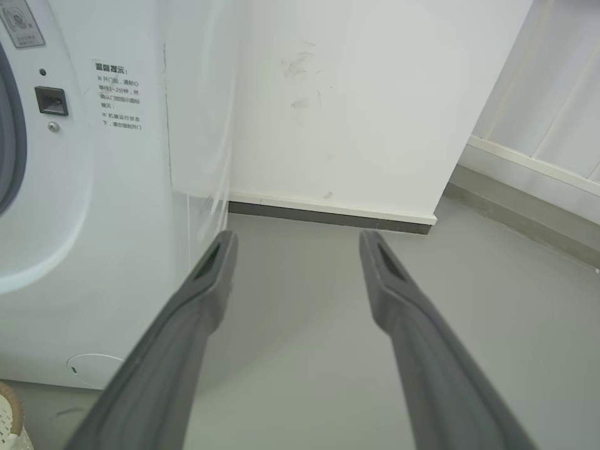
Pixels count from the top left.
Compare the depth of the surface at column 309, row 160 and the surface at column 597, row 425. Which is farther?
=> When the surface at column 309, row 160 and the surface at column 597, row 425 are compared by camera distance, the farther is the surface at column 309, row 160.
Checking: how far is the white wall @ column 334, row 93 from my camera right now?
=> The camera is separated from the white wall @ column 334, row 93 by 823 millimetres.
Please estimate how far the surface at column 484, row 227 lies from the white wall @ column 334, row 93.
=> The segment joining the surface at column 484, row 227 and the white wall @ column 334, row 93 has a length of 812 millimetres.
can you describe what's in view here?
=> a white front-loading machine, probably a washer, stands on the left with a notice printed on its front. behind it are white walls and a smooth grey floor, and part of a woven-looking item peeks in at the bottom left corner. two grey gripper fingers reach in from the bottom, with nothing held between them.
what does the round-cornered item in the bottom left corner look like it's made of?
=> some woven material, maybe wicker or rope
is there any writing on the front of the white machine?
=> yes, there's dark printed text on it.
